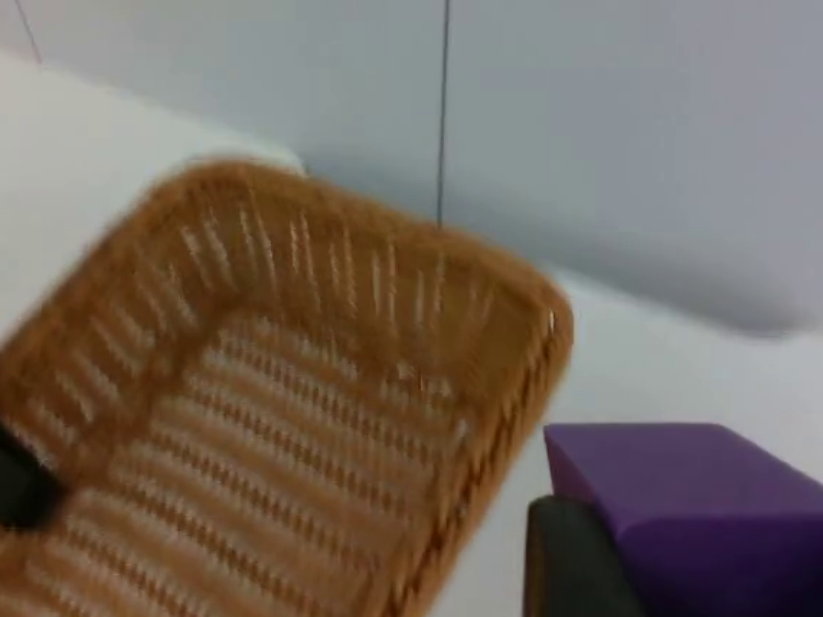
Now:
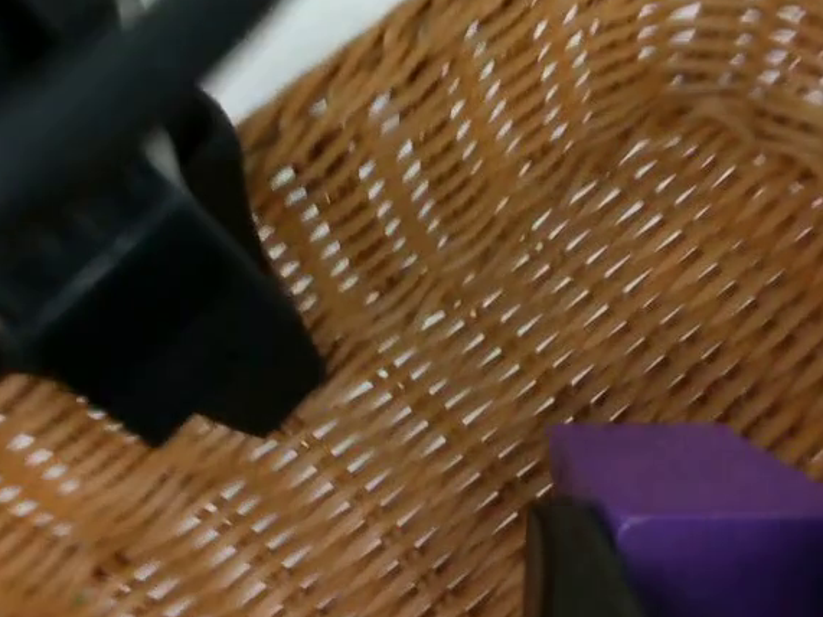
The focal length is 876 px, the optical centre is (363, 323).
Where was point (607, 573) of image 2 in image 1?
on the gripper
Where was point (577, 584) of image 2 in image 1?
on the gripper
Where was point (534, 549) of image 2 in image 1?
on the gripper
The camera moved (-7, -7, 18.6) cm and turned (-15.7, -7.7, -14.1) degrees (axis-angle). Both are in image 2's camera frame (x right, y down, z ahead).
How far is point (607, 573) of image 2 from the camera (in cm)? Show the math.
Same point in image 1: it moves with the camera, so can't triangulate
Depth ~ 9.5 cm
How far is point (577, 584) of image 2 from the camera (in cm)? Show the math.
Same point in image 1: it moves with the camera, so can't triangulate
Depth ~ 9.3 cm
